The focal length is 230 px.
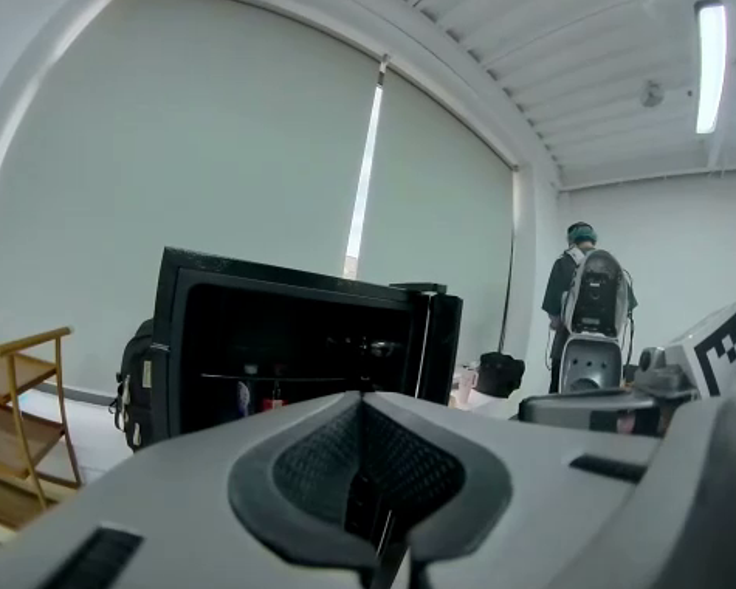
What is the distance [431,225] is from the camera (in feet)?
4.706

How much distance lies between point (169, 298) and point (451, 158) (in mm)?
1880

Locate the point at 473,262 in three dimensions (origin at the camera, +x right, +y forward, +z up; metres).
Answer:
(0.824, 1.725, 0.242)

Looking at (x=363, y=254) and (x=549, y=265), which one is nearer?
(x=363, y=254)

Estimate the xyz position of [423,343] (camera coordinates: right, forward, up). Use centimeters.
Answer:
(8.7, 35.7, -7.7)

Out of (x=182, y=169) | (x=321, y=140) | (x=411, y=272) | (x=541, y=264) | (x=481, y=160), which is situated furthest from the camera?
(x=541, y=264)

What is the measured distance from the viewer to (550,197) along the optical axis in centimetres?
235.2

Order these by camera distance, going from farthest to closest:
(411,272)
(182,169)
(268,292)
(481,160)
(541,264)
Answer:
(541,264) > (481,160) > (411,272) > (182,169) > (268,292)

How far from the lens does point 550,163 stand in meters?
2.256

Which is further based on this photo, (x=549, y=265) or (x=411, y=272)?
(x=549, y=265)

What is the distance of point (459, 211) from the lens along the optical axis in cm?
160.1

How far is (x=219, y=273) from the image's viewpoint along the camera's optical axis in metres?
0.232

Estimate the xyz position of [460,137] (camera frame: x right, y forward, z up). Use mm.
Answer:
(775, 1609, 1282)

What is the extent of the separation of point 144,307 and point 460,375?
1821mm

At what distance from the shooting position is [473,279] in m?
1.738

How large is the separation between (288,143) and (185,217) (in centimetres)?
55.8

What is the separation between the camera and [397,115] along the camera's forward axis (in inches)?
49.01

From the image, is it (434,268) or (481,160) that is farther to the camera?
(481,160)

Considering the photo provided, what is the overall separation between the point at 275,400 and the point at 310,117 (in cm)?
120.9

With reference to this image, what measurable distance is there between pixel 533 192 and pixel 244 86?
265.7 cm

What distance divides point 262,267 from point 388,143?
4.310 feet

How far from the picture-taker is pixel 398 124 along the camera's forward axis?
125.4cm

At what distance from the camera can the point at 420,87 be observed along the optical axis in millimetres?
1344
